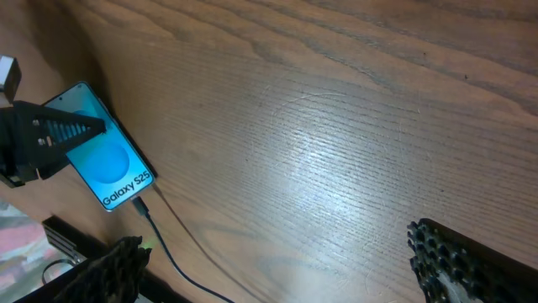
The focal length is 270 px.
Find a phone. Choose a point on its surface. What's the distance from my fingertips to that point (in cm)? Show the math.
Where the fingertips would meet: pixel (265, 250), depth ≈ 9.5 cm
Phone: pixel (107, 162), depth ≈ 31.9 cm
Ahead = object depth − fingertip depth = 31.9 − 9.5 = 22.4 cm
Right of the fingertips ≈ -18.7 cm
Down from the fingertips ≈ -2.0 cm
Straight-line distance = √(ahead² + right² + down²) = √(22.4² + (-18.7)² + (-2.0)²) = 29.2 cm
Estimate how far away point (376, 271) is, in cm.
24.2
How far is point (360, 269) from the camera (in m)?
0.25
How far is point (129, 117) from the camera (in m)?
0.31
